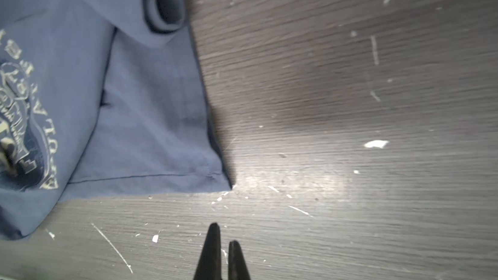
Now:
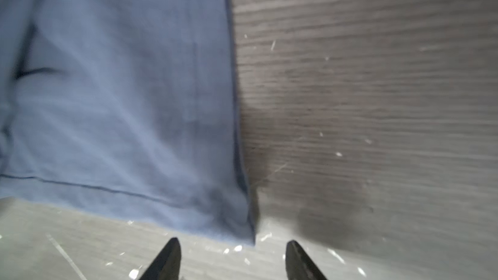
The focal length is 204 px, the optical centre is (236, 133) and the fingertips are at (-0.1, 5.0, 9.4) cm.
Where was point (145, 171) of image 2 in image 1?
[161, 157]
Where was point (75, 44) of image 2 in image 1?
[116, 85]
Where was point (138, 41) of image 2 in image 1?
[150, 80]
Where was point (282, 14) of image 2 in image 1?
[219, 58]
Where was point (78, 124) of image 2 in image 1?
[118, 135]
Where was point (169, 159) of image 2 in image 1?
[174, 143]
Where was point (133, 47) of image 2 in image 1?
[148, 83]
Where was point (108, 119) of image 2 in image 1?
[136, 129]
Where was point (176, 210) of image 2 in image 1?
[182, 177]
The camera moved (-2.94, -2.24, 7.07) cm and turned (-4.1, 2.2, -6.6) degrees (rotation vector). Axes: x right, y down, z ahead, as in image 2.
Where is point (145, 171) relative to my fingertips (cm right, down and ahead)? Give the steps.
Match in image 1: (161, 157)
Lens distortion: small
With the camera's turn undone = (161, 157) rotated by (4.1, -2.2, 6.6) degrees = (151, 133)
Disparity in y = 133 - 171 = -38 px
Pixels from centre = 133 - 133 = 0 px
Depth = (focal length * move down - pixels from centre * move ahead) / disparity = (204 * (-2.24) - 0 * 7.07) / (-38) = (-456.96 - 0) / (-38) = -456.96 / (-38) = 12.0 cm
Right of the camera = (x - centre x) * depth / focal length = (145 - 236) * 12.0 / 204 = -5.4 cm
Down from the camera = (y - centre y) * depth / focal length = (171 - 133) * 12.0 / 204 = 2.2 cm
From the fingertips = (right, down, depth) - fingertips = (-5.4, 2.2, 12.0) - (-0.1, 5.0, 9.4) = (-5.3, -2.8, 2.6) cm
Is that point where the fingertips would close? no
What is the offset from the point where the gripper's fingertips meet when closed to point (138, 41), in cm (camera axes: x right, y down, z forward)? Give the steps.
Match in image 1: (150, 80)
Lens distortion: small
With the camera's turn undone = (150, 80) rotated by (4.1, -2.2, 6.6) degrees = (146, 53)
Disparity in y = 53 - 41 = 12 px
Pixels from centre = 53 - 133 = -80 px
Depth = (focal length * move down - pixels from centre * move ahead) / disparity = (204 * (-2.24) - (-80) * 7.07) / 12 = (-456.96 - (-565.6)) / 12 = 108.64 / 12 = 9.1 cm
Right of the camera ≈ -4.4 cm
Down from the camera ≈ -3.8 cm
From the fingertips = (right, down, depth) - fingertips = (-4.4, -3.8, 9.1) - (-0.1, 5.0, 9.4) = (-4.3, -8.8, -0.3) cm
Is that point where the fingertips would close? no
